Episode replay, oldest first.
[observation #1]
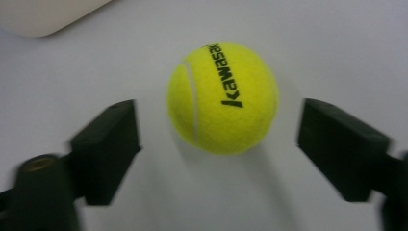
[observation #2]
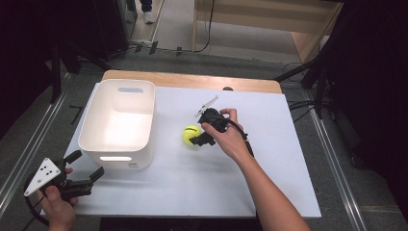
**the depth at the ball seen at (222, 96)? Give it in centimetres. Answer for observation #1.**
Approximately 10.2 cm.

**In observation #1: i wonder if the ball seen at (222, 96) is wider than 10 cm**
No.

